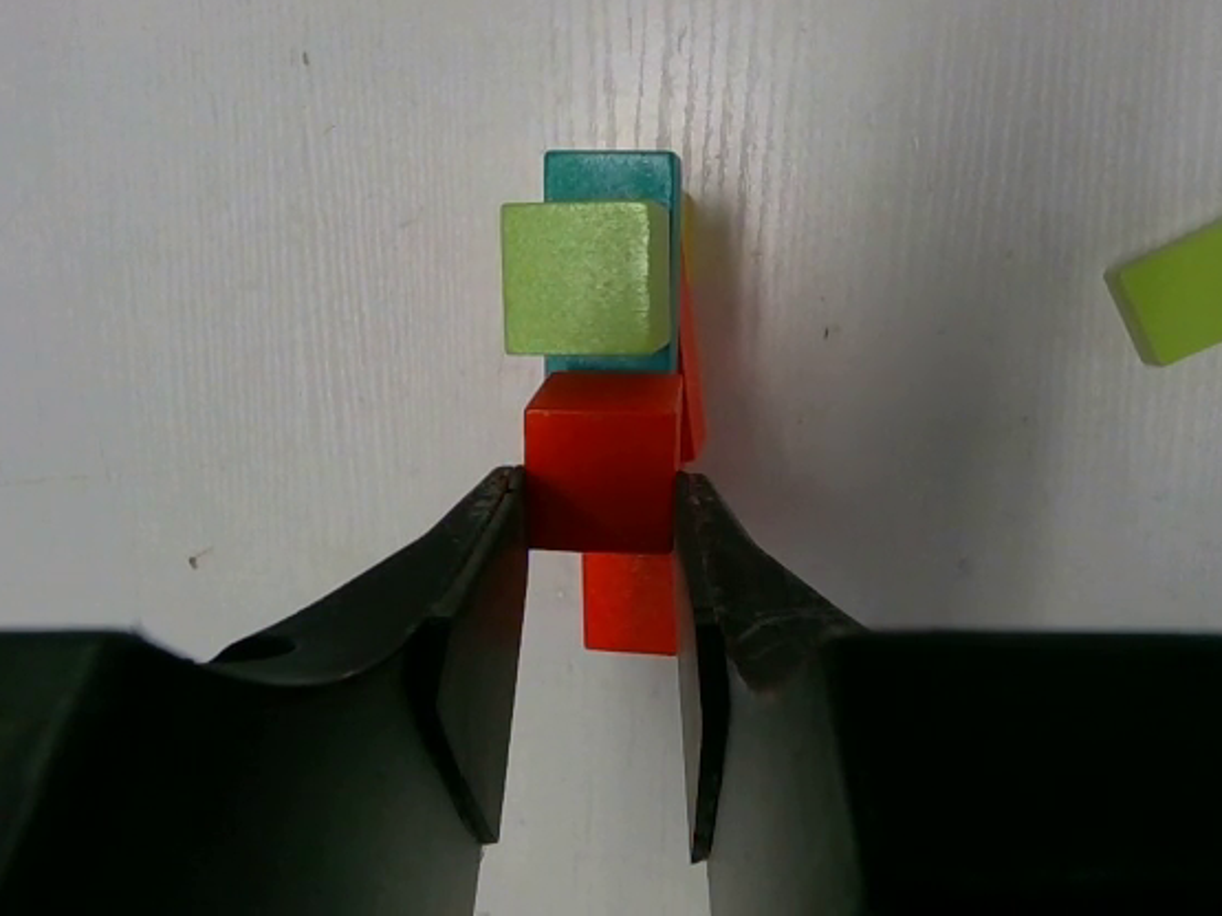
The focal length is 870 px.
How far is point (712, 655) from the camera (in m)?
0.085
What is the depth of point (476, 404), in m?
0.240
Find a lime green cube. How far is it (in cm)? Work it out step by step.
Position in the image: (588, 260)
Edges: (503, 277), (670, 277)
Apparent size = 670 - 503 = 167 px
Actual size ≈ 2.8 cm
Depth = focal length × actual size / apparent size = 870 × 2.8 / 167 = 14.6 cm
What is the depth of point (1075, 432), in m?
0.213
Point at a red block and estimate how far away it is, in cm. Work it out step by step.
Position in the image: (597, 430)
Edges: (603, 373), (603, 551)
Apparent size = 551 - 373 = 178 px
Actual size ≈ 3.2 cm
Depth = focal length × actual size / apparent size = 870 × 3.2 / 178 = 15.6 cm
